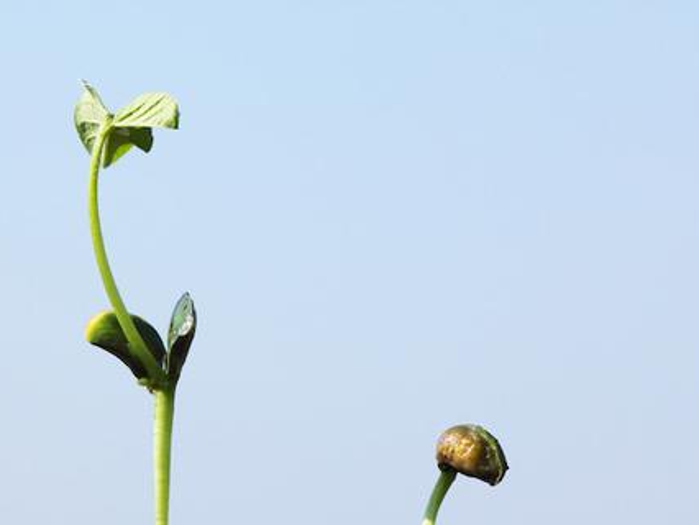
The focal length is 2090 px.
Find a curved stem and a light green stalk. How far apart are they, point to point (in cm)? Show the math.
Curved stem: pixel (105, 264), depth ≈ 37.4 cm
Light green stalk: pixel (148, 363), depth ≈ 37.8 cm
Offset in the image plane ≈ 1.9 cm
Depth offset = 37.8 - 37.4 = 0.4 cm
Straight-line distance = sqrt(offset in the image plane^2 + depth offset^2) = sqrt(1.9^2 + 0.4^2) = 1.9 cm
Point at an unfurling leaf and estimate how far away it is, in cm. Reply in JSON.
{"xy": [123, 122], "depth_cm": 37.9}
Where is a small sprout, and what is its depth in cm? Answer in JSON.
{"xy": [118, 319], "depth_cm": 37.4}
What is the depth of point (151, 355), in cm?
37.9
